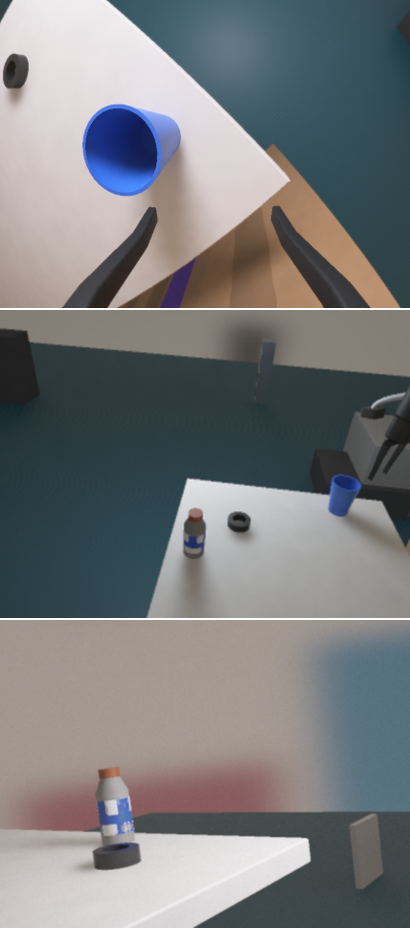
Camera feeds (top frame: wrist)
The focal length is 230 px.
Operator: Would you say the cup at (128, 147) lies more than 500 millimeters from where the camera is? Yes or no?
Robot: No
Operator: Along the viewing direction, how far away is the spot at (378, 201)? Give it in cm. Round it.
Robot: Approximately 97 centimeters
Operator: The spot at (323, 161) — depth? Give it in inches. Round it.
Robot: Approximately 39 inches
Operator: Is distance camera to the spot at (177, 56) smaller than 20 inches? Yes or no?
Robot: No
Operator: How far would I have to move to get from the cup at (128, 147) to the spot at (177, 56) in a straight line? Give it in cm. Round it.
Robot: Approximately 90 centimeters
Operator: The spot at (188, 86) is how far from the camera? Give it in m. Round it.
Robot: Approximately 0.23 meters
